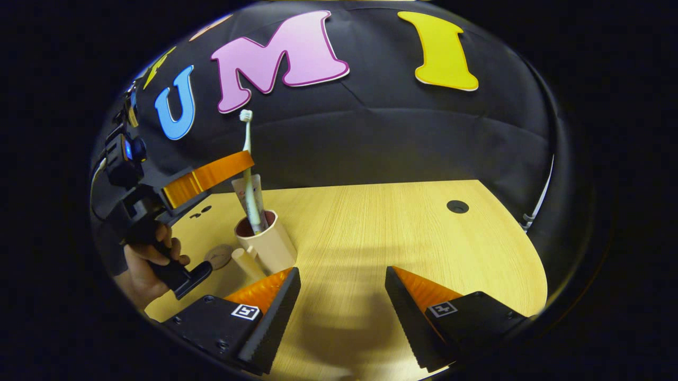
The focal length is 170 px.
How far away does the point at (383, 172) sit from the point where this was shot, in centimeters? 43.7
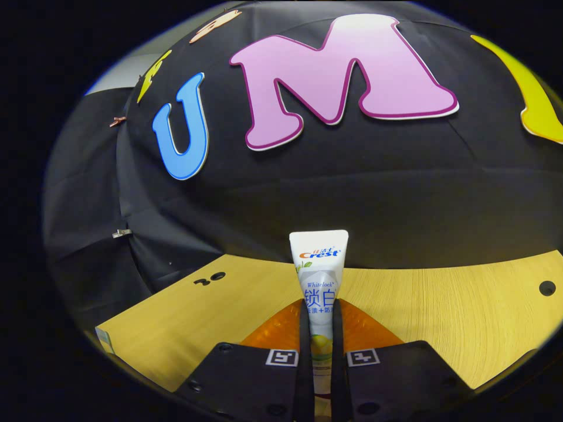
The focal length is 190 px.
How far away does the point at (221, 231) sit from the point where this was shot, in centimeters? 58.3
